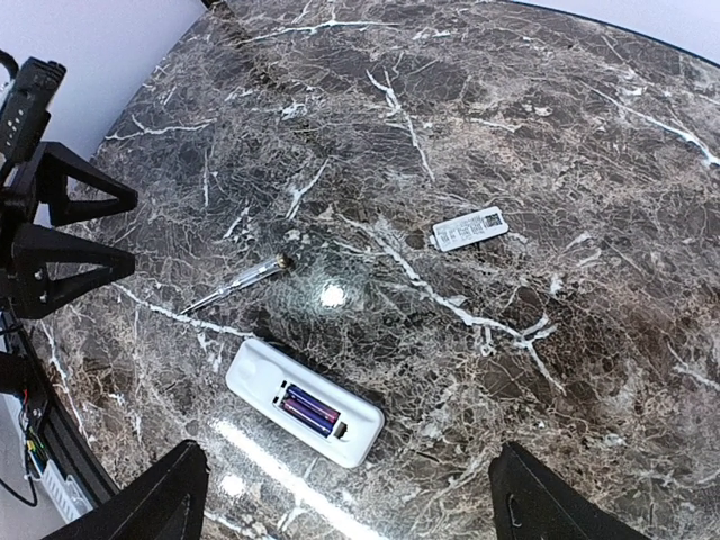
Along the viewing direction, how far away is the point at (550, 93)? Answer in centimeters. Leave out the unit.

30.4

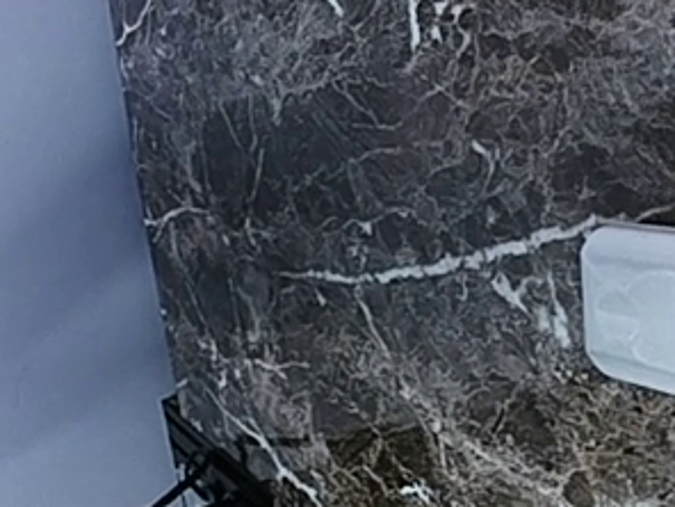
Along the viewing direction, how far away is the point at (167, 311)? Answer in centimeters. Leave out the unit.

69.2

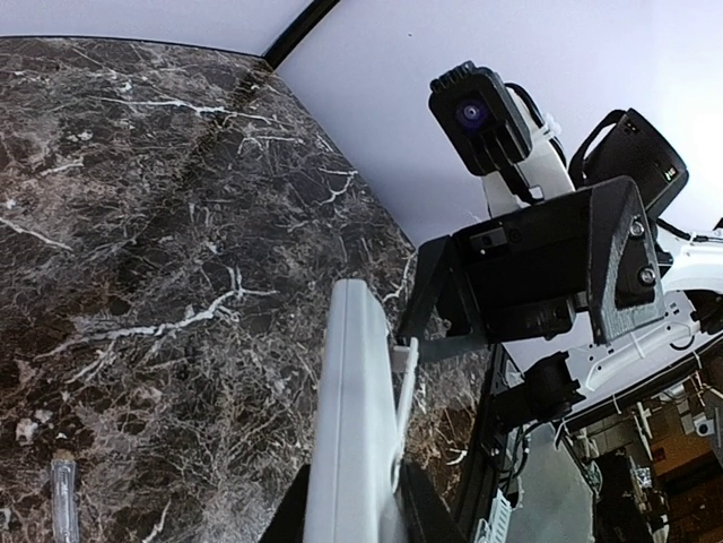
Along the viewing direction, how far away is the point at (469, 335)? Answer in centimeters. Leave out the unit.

19.6

